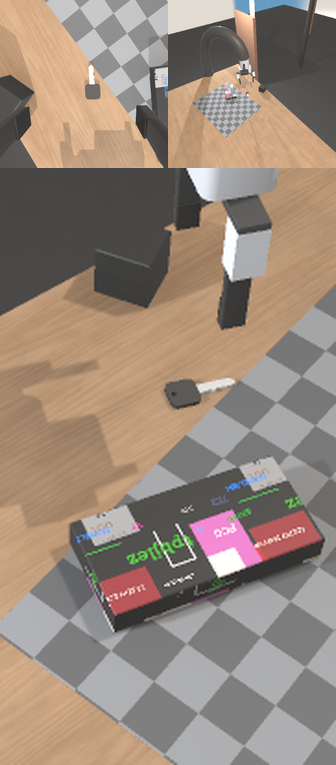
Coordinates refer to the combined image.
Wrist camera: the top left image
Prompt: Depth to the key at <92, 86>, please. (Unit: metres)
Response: About 0.235 metres.

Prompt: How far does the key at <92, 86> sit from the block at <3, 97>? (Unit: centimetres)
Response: About 11.9 centimetres.

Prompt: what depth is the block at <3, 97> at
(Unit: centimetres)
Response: About 20.6 centimetres.

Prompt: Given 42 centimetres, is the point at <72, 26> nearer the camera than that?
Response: Yes.

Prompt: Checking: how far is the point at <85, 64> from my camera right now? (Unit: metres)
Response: About 0.233 metres.

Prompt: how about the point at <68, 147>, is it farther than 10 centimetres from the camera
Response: Yes.

